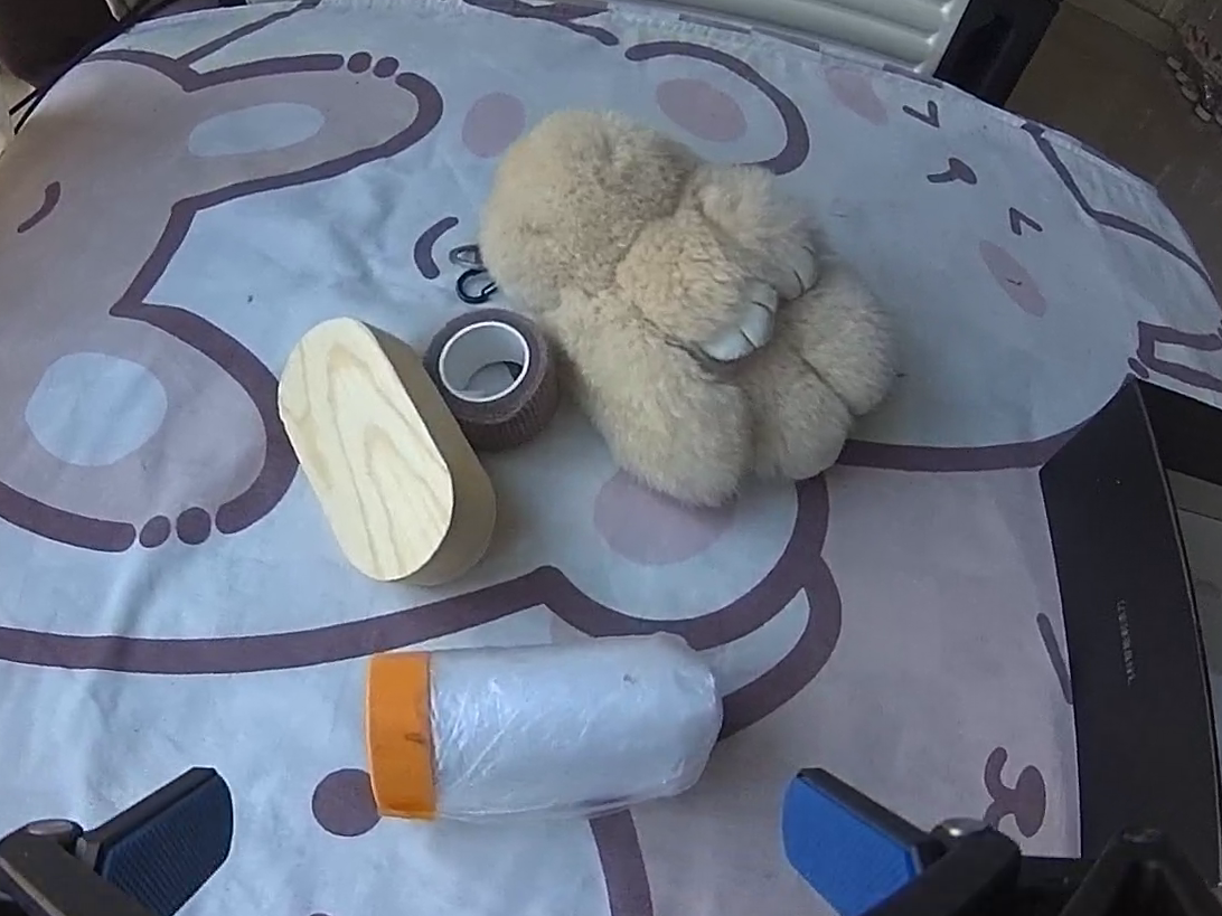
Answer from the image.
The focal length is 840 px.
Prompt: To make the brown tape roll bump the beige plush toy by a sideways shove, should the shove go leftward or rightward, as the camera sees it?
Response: Rightward.

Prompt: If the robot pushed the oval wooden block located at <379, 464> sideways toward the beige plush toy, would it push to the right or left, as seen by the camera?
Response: Right.

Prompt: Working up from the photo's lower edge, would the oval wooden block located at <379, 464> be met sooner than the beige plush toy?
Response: Yes.

